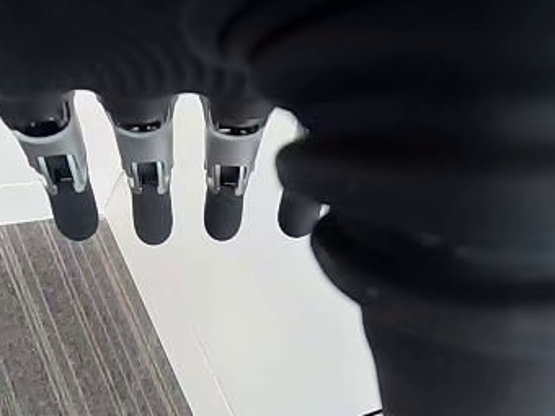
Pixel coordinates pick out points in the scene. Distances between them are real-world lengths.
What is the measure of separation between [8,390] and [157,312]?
0.222m

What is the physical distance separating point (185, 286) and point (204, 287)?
45mm

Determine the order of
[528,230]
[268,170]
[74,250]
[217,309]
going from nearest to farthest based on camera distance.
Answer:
[528,230]
[268,170]
[217,309]
[74,250]

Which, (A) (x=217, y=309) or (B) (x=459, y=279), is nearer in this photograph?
(B) (x=459, y=279)

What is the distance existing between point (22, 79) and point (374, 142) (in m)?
0.064

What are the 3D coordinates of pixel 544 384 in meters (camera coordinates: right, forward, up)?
(0.034, 0.065, -0.023)

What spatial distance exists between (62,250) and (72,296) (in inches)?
2.99

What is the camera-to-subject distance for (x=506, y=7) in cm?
5.2

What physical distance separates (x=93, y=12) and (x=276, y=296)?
461 mm

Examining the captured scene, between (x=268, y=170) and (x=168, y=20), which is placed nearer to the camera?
(x=168, y=20)

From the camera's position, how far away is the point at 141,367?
26.17 inches

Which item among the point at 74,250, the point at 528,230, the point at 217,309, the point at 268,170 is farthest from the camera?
the point at 74,250

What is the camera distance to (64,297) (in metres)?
0.667

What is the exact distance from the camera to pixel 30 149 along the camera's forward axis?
135 mm

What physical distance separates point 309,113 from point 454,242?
25 millimetres

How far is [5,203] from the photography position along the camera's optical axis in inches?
24.59

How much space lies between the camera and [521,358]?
2.53 inches

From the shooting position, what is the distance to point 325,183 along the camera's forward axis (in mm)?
72

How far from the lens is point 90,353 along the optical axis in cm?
64.1

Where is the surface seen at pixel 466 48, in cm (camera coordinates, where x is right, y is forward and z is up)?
(1.9, 5.5, 1.6)

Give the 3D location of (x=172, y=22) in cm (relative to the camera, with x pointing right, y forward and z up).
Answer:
(-1.5, 7.2, 2.6)

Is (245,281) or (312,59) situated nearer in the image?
(312,59)

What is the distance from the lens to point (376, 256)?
0.237ft
